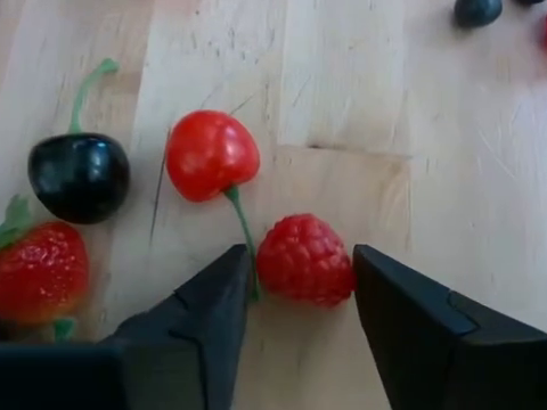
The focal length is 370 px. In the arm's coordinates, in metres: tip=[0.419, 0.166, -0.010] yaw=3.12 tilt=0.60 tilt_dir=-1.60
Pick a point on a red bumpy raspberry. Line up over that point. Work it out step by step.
Red bumpy raspberry: pixel (304, 261)
Going straight down, the gripper lands at: (308, 267)
Error right in the picture ≈ -0.002 m
Error up in the picture ≈ 0.000 m
Picture right, in the arm's axes = (cos(yaw), sin(yaw)) = (cos(3.12), sin(3.12)) = (-1.000, 0.022)
Picture up, in the arm's axes = (-sin(yaw), cos(yaw)) = (-0.022, -1.000)
Move = error right * picture right + error up * picture up = -0.002 * (-1.000, 0.022) + 0.000 * (-0.022, -1.000) = (0.002, 0.000) m
Goal = tip + move = (0.419, 0.166) + (0.002, 0.000) = (0.421, 0.166) m
Length of the move = sqrt(0.002^2 + 0.000^2) = 0.002 m
Already lined up (within 0.02 m)? 0.002 < 0.02, so yes
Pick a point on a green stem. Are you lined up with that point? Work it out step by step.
Green stem: pixel (238, 213)
Going straight down, the gripper lands at: (308, 267)
Error right in the picture ≈ -0.020 m
Error up in the picture ≈ 0.016 m
Picture right, in the arm's axes = (cos(yaw), sin(yaw)) = (cos(3.12), sin(3.12)) = (-1.000, 0.022)
Picture up, in the arm's axes = (-sin(yaw), cos(yaw)) = (-0.022, -1.000)
Move = error right * picture right + error up * picture up = -0.020 * (-1.000, 0.022) + 0.016 * (-0.022, -1.000) = (0.020, -0.016) m
Goal = tip + move = (0.419, 0.166) + (0.020, -0.016) = (0.439, 0.150) m
Length of the move = sqrt(0.020^2 + (-0.016)^2) = 0.026 m
Lined up (within 0.02 m)? 0.026 >= 0.02, so no
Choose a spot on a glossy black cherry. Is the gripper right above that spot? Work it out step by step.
Glossy black cherry: pixel (81, 177)
Going straight down, the gripper lands at: (308, 267)
Error right in the picture ≈ -0.059 m
Error up in the picture ≈ 0.021 m
Picture right, in the arm's axes = (cos(yaw), sin(yaw)) = (cos(3.12), sin(3.12)) = (-1.000, 0.022)
Picture up, in the arm's axes = (-sin(yaw), cos(yaw)) = (-0.022, -1.000)
Move = error right * picture right + error up * picture up = -0.059 * (-1.000, 0.022) + 0.021 * (-0.022, -1.000) = (0.059, -0.022) m
Goal = tip + move = (0.419, 0.166) + (0.059, -0.022) = (0.478, 0.144) m
Length of the move = sqrt(0.059^2 + (-0.022)^2) = 0.063 m
Lined up (within 0.02 m)? 0.063 >= 0.02, so no
